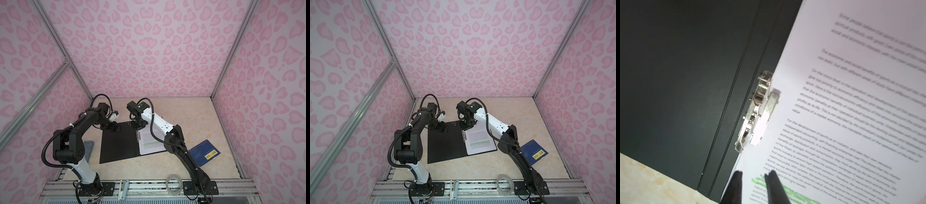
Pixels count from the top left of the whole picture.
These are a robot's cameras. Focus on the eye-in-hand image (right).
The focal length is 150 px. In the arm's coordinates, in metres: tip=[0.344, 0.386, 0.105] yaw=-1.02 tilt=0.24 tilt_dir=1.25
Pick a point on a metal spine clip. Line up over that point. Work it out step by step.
Metal spine clip: at (757, 112)
Spot straight below the gripper: (763, 117)
Gap right in the picture ≈ -0.009 m
Gap up in the picture ≈ 0.005 m
Picture right, in the arm's axes = (cos(yaw), sin(yaw)) = (cos(-1.02), sin(-1.02)) = (0.523, -0.852)
Picture up, in the arm's axes = (-sin(yaw), cos(yaw)) = (0.852, 0.523)
Move = gap right × picture right + gap up × picture up = -0.009 × (0.523, -0.852) + 0.005 × (0.852, 0.523) = (0.000, 0.010) m
New position = tip + move = (0.344, 0.386) + (0.000, 0.010) = (0.344, 0.396) m
Distance to move = √(0.000² + 0.010²) = 0.010 m
Already lined up (within 0.02 m)? 0.010 < 0.02, so yes
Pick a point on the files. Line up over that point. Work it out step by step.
Files: at (866, 98)
Spot straight below the gripper: (763, 117)
Gap right in the picture ≈ 0.105 m
Gap up in the picture ≈ 0.027 m
Picture right, in the arm's axes = (cos(yaw), sin(yaw)) = (cos(-1.02), sin(-1.02)) = (0.523, -0.852)
Picture up, in the arm's axes = (-sin(yaw), cos(yaw)) = (0.852, 0.523)
Move = gap right × picture right + gap up × picture up = 0.105 × (0.523, -0.852) + 0.027 × (0.852, 0.523) = (0.078, -0.075) m
New position = tip + move = (0.344, 0.386) + (0.078, -0.075) = (0.422, 0.311) m
Distance to move = √(0.078² + (-0.075)²) = 0.108 m
Already lined up (within 0.02 m)? 0.108 ≥ 0.02, so no
